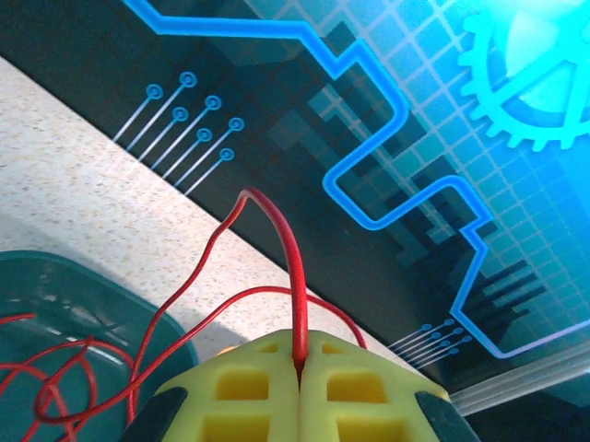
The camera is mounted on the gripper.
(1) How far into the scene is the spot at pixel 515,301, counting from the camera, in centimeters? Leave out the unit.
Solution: 64.9
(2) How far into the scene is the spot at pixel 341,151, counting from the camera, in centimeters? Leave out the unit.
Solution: 46.6
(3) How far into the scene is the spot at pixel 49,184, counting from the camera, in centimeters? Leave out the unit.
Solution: 33.6
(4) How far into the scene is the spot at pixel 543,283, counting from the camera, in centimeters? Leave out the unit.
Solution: 62.3
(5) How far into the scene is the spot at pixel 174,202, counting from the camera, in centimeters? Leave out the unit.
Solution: 46.3
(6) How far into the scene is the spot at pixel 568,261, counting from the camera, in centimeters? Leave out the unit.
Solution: 59.2
